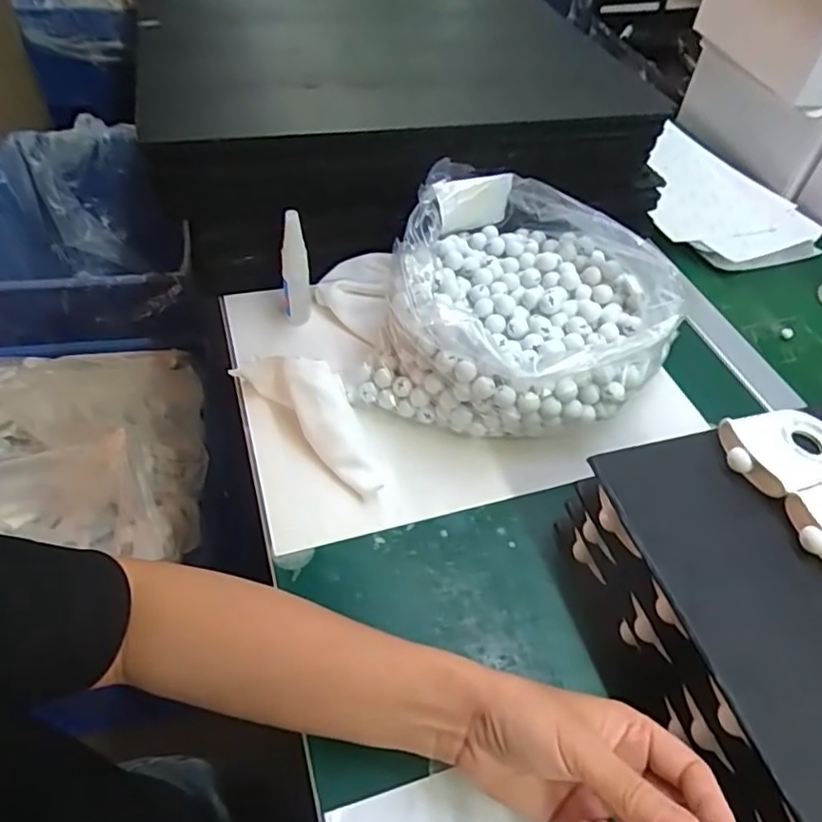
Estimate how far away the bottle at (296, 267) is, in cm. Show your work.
Endpoints: (290, 209), (300, 325)
True span ≈ 10.2 cm
Span in the image = √((300 - 290)² + (325 - 209)²) = 116 px
Focal length ≈ 610 px
Distance = focal length × true span / span in the image = 610 × 10.2 / 116 = 53.6 cm
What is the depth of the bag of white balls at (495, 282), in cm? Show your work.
Endpoints: (393, 250), (674, 341)
True span ≈ 24.7 cm
Span in the image = √((674 - 393)² + (341 - 250)²) = 295 px
Distance = focal length × true span / span in the image = 610 × 24.7 / 295 = 51.1 cm
